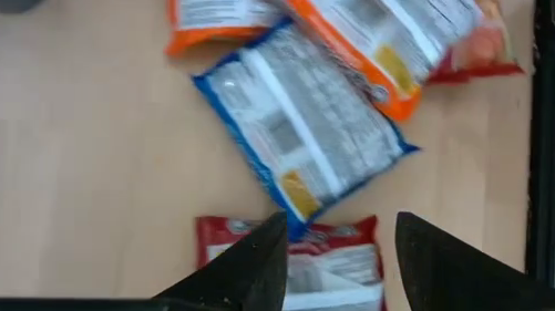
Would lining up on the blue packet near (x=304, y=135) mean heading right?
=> no
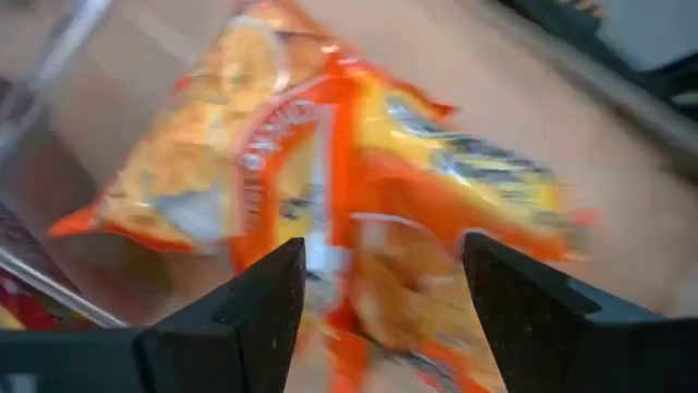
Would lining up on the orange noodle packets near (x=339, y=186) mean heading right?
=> no
